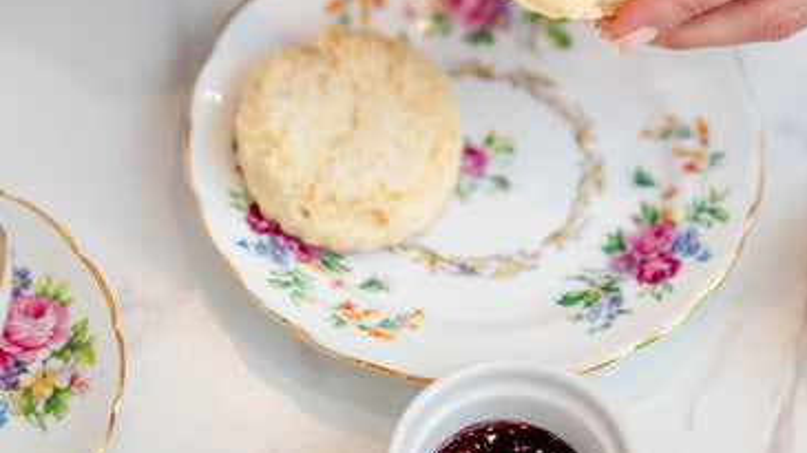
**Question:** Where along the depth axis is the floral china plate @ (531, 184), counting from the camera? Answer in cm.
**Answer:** Approximately 57.6 centimeters.

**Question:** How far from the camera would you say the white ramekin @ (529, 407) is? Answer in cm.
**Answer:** Approximately 48.8 centimeters.

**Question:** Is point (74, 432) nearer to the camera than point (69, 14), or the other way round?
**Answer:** Point (74, 432).

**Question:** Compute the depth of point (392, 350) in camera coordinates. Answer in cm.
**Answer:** Approximately 51.4 centimeters.

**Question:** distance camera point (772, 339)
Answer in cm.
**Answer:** Approximately 54.1 centimeters.

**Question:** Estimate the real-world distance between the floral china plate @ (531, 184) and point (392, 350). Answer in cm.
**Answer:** Approximately 8.2 centimeters.

